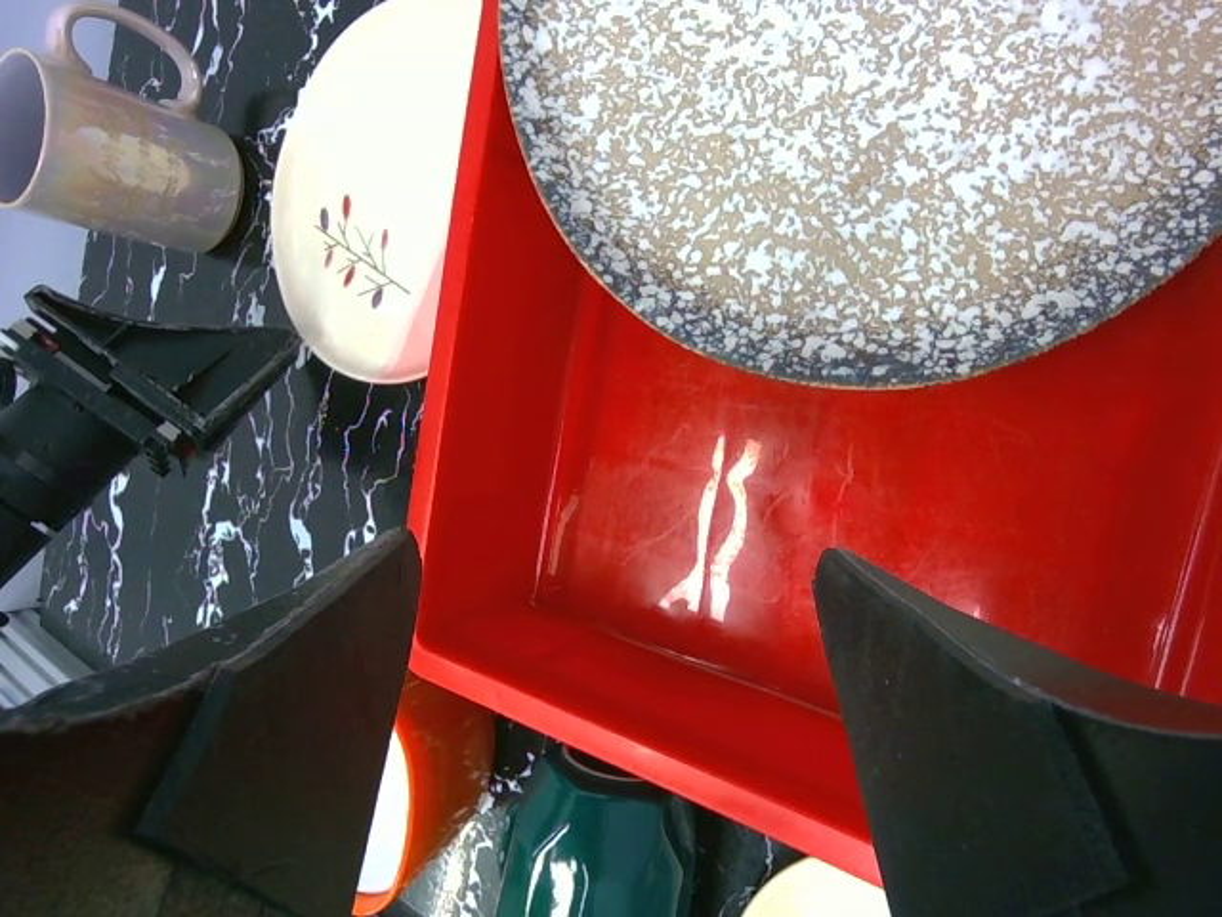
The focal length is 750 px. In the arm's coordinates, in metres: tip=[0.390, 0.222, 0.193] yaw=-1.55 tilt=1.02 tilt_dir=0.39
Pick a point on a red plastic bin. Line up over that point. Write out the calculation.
Red plastic bin: at (631, 501)
Going straight down, the gripper lands at: (833, 531)
Offset right in the image: about -0.092 m
Offset up in the image: about 0.013 m
Image right, in the arm's axes = (cos(yaw), sin(yaw)) = (cos(-1.55), sin(-1.55)) = (0.021, -1.000)
Image up, in the arm's axes = (-sin(yaw), cos(yaw)) = (1.000, 0.021)
Move = offset right * image right + offset up * image up = -0.092 * (0.021, -1.000) + 0.013 * (1.000, 0.021) = (0.011, 0.092) m
Target = tip + move = (0.390, 0.222) + (0.011, 0.092) = (0.401, 0.314) m
Distance to move = sqrt(0.011^2 + 0.092^2) = 0.093 m
Lined up to begin with (within 0.02 m)? 0.093 >= 0.02, so no
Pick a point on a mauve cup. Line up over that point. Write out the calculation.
Mauve cup: at (96, 157)
Going straight down, the gripper lands at: (833, 531)
Offset right in the image: about -0.380 m
Offset up in the image: about 0.207 m
Image right, in the arm's axes = (cos(yaw), sin(yaw)) = (cos(-1.55), sin(-1.55)) = (0.021, -1.000)
Image up, in the arm's axes = (-sin(yaw), cos(yaw)) = (1.000, 0.021)
Move = offset right * image right + offset up * image up = -0.380 * (0.021, -1.000) + 0.207 * (1.000, 0.021) = (0.199, 0.384) m
Target = tip + move = (0.390, 0.222) + (0.199, 0.384) = (0.589, 0.606) m
Distance to move = sqrt(0.199^2 + 0.384^2) = 0.433 m
Lined up to begin with (within 0.02 m)? 0.433 >= 0.02, so no
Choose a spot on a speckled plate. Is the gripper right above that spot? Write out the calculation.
Speckled plate: at (898, 191)
Going straight down, the gripper lands at: (833, 531)
Offset right in the image: about 0.034 m
Offset up in the image: about 0.120 m
Image right, in the arm's axes = (cos(yaw), sin(yaw)) = (cos(-1.55), sin(-1.55)) = (0.021, -1.000)
Image up, in the arm's axes = (-sin(yaw), cos(yaw)) = (1.000, 0.021)
Move = offset right * image right + offset up * image up = 0.034 * (0.021, -1.000) + 0.120 * (1.000, 0.021) = (0.121, -0.031) m
Target = tip + move = (0.390, 0.222) + (0.121, -0.031) = (0.511, 0.191) m
Distance to move = sqrt(0.121^2 + (-0.031)^2) = 0.125 m
Lined up (within 0.02 m)? 0.125 >= 0.02, so no
